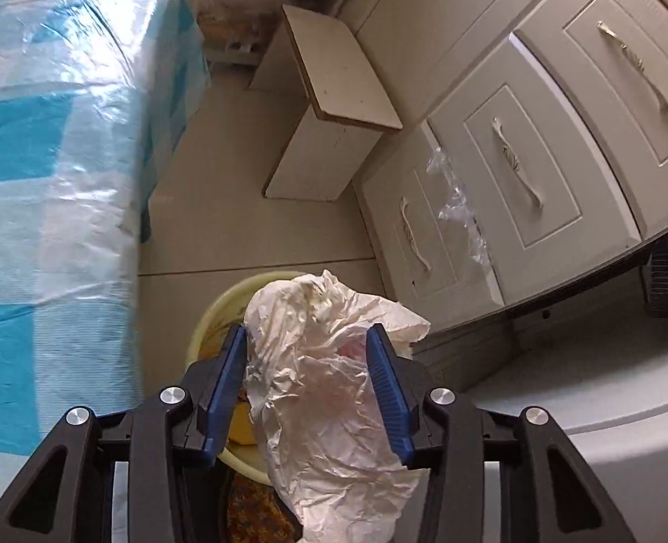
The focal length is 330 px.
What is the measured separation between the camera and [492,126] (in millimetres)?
397

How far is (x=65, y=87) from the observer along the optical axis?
10.8cm

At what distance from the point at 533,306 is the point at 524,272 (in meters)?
0.588

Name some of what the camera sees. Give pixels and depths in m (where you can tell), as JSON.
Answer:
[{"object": "white drawers", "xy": [521, 157], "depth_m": 0.369}, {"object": "crumpled white plastic bag", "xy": [333, 415], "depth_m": 0.108}, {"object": "yellow bucket", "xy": [220, 313], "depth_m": 0.292}, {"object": "white appliance", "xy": [617, 442]}, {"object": "low white stool", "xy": [333, 98], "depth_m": 0.473}]

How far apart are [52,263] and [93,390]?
49 mm

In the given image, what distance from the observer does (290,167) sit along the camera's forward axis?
0.586 metres

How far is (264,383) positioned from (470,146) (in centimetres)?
45.9

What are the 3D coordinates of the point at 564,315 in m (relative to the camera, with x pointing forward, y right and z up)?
(0.771, 0.659, -0.136)

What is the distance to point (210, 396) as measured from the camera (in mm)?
75

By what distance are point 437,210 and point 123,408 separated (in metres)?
0.496

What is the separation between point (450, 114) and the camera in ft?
1.501

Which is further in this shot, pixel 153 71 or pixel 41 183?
pixel 153 71

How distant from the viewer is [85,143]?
108 mm

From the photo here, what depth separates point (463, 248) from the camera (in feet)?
1.526

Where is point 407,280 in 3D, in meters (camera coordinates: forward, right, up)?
(0.581, 0.131, -0.017)

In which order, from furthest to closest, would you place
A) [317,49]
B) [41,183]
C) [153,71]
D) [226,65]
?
1. [226,65]
2. [317,49]
3. [153,71]
4. [41,183]

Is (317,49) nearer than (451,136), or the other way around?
(451,136)

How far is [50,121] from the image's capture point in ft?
0.332
